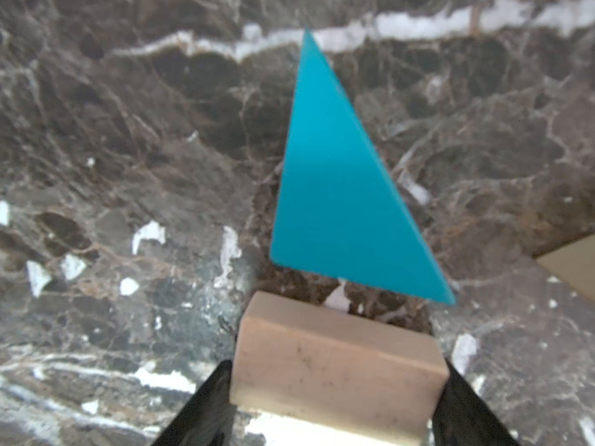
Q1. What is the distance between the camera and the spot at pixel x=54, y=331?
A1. 112 mm

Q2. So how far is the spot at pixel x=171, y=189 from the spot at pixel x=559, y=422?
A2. 157 mm

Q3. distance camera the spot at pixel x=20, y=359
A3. 118 mm

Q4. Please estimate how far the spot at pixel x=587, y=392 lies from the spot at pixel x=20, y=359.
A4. 204 mm

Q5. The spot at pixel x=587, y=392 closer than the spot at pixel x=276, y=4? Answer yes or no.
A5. No

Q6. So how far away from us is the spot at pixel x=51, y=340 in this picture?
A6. 114 mm

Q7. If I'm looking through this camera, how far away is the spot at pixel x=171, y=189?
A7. 92 mm

